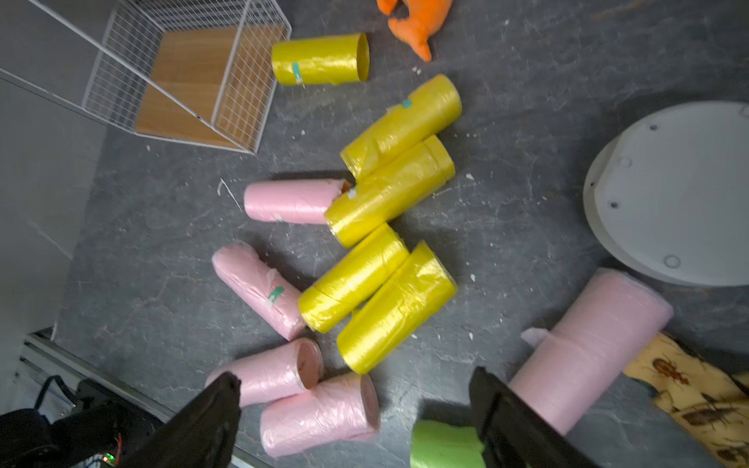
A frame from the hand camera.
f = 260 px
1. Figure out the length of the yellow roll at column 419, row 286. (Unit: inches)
5.1 in
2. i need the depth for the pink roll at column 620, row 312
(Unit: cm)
20.4 cm
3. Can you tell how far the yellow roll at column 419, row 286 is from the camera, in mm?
250 mm
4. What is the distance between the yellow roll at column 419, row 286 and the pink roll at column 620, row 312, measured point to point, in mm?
154 mm
